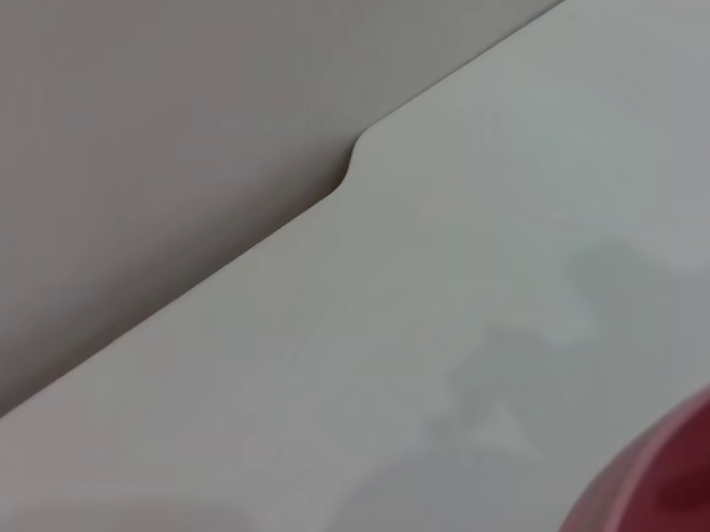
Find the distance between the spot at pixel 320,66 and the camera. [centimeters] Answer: about 40.9 cm
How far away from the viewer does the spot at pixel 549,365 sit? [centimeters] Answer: about 38.2 cm
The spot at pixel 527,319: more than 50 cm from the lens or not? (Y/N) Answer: N
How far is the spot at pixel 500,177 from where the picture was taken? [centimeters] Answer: about 46.6 cm
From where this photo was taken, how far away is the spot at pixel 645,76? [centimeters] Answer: about 54.6 cm
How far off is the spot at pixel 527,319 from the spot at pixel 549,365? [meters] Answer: about 0.028 m
